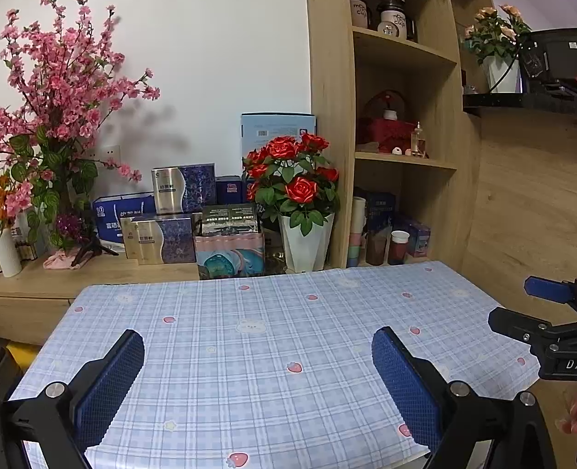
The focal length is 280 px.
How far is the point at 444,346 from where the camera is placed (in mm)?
516

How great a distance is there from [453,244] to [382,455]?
0.838 metres

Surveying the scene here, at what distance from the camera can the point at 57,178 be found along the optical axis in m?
0.760

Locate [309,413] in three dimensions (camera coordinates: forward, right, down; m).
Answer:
(0.376, 0.041, 0.275)

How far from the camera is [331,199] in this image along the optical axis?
2.560ft

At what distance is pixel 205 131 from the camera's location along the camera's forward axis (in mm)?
998

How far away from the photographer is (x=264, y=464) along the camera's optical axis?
284mm

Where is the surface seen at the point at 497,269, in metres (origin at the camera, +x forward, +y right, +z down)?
(0.786, 0.738, 0.108)

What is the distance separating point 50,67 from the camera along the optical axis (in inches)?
21.76

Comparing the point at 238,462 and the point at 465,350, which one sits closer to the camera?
the point at 238,462

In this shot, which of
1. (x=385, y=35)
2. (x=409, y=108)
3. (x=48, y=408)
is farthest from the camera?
(x=409, y=108)

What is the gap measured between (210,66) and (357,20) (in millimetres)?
576

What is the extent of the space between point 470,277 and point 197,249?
0.985m

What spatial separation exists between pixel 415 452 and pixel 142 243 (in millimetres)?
959

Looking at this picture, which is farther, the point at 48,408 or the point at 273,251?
the point at 273,251

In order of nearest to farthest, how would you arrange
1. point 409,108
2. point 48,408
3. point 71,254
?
point 48,408
point 71,254
point 409,108

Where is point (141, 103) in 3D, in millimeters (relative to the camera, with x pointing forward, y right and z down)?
(908, -552, -520)

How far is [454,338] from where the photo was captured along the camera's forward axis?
53.9 cm

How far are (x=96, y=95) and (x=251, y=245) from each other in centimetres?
67.1

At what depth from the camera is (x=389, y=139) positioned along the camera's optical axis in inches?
37.53

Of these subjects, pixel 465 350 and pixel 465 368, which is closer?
pixel 465 368

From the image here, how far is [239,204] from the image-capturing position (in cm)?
95.0

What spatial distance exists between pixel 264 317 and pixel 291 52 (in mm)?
972
